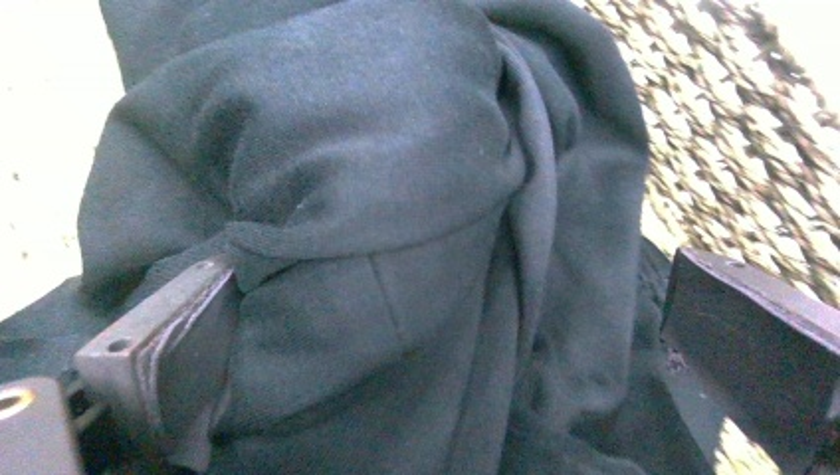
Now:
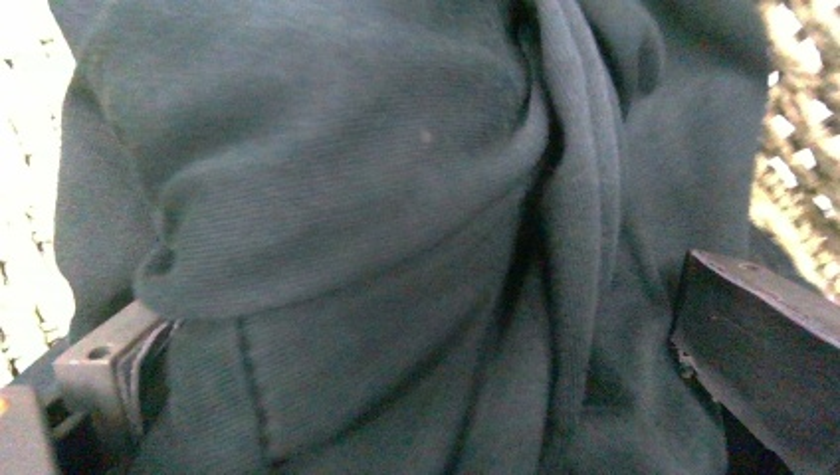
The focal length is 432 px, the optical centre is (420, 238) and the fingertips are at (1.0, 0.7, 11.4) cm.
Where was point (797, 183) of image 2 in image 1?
[683, 215]
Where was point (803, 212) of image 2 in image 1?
[689, 238]
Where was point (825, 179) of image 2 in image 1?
[699, 212]
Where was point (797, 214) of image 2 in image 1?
[685, 239]
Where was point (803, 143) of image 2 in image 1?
[683, 186]
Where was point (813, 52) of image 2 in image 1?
[684, 123]
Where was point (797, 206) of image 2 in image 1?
[685, 233]
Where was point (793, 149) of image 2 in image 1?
[677, 191]
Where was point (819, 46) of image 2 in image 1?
[688, 118]
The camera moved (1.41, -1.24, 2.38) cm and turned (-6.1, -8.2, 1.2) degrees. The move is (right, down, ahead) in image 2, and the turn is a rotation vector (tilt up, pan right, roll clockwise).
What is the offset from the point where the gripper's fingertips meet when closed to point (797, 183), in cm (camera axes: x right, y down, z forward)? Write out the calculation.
Match in image 1: (683, 215)
Lens distortion: small
Corrected for the turn = (683, 215) rotated by (6.1, 8.2, -1.2) degrees = (780, 156)
Parallax in y = 156 − 183 = -27 px
Pixels from centre = 156 − 238 = -82 px
Depth = (focal length × move down − pixels from centre × move ahead) ÷ parallax = (432 × (-1.24) − (-82) × 2.38) ÷ (-27) = (-535.68 − (-195.16)) ÷ (-27) = -340.52 ÷ (-27) = 12.6 cm
Right of the camera = (x − centre x) × depth ÷ focal length = (797 − 420) × 12.6 ÷ 432 = 11.0 cm
Down from the camera = (y − centre y) × depth ÷ focal length = (183 − 238) × 12.6 ÷ 432 = -1.6 cm
Offset = (right, down, depth) − fingertips = (11.0, -1.6, 12.6) − (1.0, 0.7, 11.4) = (10.0, -2.3, 1.2) cm
Between the fingers? no
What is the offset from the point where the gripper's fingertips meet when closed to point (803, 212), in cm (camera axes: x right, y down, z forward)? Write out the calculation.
Match in image 1: (689, 238)
Lens distortion: small
Corrected for the turn = (689, 238) rotated by (6.1, 8.2, -1.2) degrees = (786, 182)
Parallax in y = 182 − 212 = -30 px
Pixels from centre = 182 − 238 = -56 px
Depth = (focal length × move down − pixels from centre × move ahead) ÷ parallax = (432 × (-1.24) − (-56) × 2.38) ÷ (-30) = (-535.68 − (-133.28)) ÷ (-30) = -402.4 ÷ (-30) = 13.4 cm
Right of the camera = (x − centre x) × depth ÷ focal length = (803 − 420) × 13.4 ÷ 432 = 11.9 cm
Down from the camera = (y − centre y) × depth ÷ focal length = (212 − 238) × 13.4 ÷ 432 = -0.8 cm
Offset = (right, down, depth) − fingertips = (11.9, -0.8, 13.4) − (1.0, 0.7, 11.4) = (10.9, -1.5, 2.0) cm
Between the fingers? no
